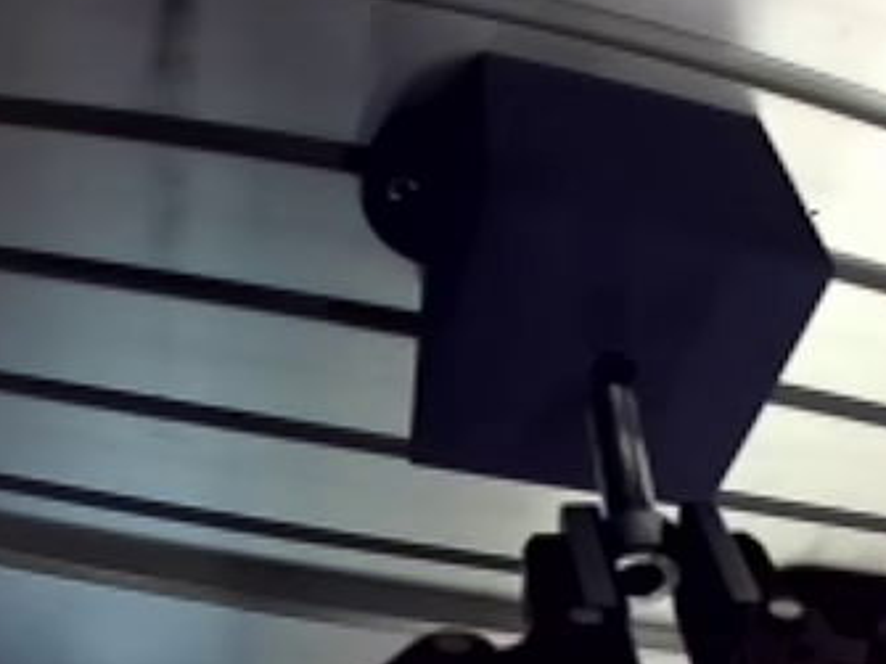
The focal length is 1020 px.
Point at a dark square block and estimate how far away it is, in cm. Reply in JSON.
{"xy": [591, 255], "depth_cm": 19.5}
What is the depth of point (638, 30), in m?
0.23
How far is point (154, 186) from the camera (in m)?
0.26
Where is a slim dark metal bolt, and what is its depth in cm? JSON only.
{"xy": [620, 453], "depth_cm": 19.1}
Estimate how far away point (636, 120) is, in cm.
22.4
